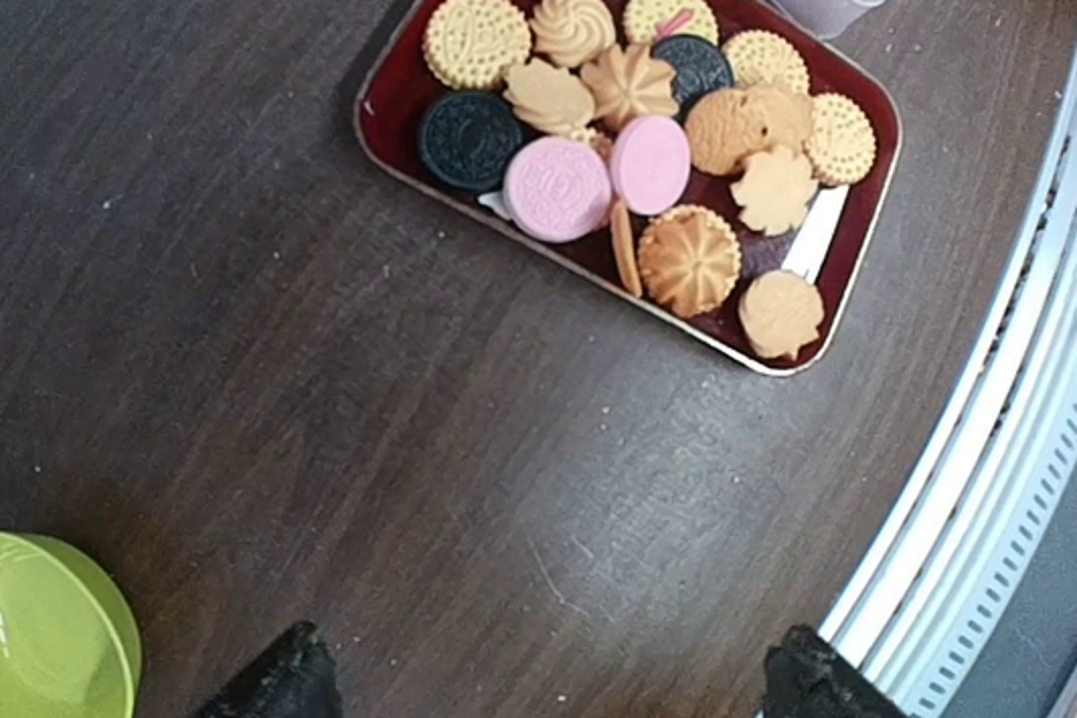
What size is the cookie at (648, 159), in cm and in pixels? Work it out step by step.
Real size ≈ 4.3 cm
Edge pixels: (648, 116), (648, 215)
Apparent size = 215 - 116 = 99 px
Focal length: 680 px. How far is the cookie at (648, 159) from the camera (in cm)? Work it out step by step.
Distance = focal length * real size / apparent size = 680 * 4.3 / 99 = 29.5 cm
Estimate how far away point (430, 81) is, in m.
0.291
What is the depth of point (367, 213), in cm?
28.9
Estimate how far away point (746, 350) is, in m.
0.306
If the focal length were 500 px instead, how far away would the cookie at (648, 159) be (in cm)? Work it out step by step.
Distance = focal length * real size / apparent size = 500 * 4.3 / 99 = 21.7 cm
